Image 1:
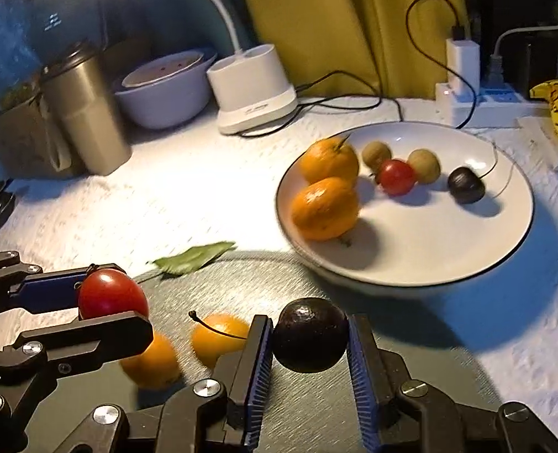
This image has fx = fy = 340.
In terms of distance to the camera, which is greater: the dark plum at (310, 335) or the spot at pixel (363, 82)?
the spot at pixel (363, 82)
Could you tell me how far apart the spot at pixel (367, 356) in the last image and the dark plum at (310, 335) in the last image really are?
roughly 24 mm
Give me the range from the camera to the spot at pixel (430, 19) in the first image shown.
roughly 289 mm
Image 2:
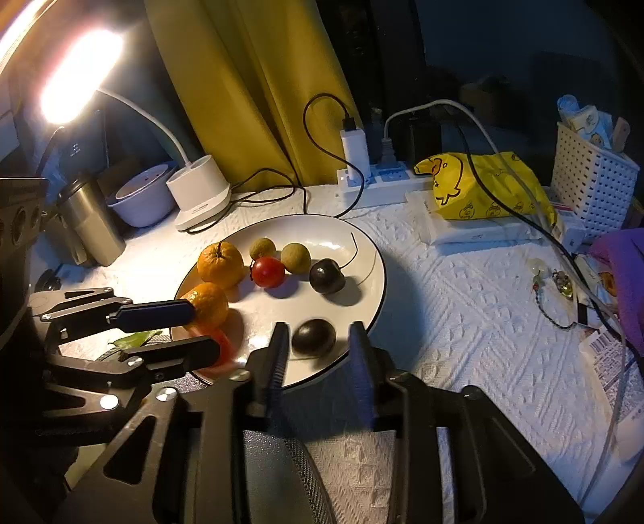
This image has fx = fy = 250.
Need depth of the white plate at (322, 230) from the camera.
roughly 231 mm
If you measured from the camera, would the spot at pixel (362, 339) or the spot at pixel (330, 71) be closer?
the spot at pixel (362, 339)
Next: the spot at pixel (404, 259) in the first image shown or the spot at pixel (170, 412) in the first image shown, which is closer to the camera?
the spot at pixel (170, 412) in the first image shown
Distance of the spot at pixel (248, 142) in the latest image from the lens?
roughly 328 mm
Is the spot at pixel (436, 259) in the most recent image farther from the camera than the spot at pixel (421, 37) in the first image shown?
no
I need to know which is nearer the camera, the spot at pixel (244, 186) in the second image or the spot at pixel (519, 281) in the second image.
the spot at pixel (519, 281) in the second image
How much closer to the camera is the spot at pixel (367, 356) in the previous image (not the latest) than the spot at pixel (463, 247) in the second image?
112 mm
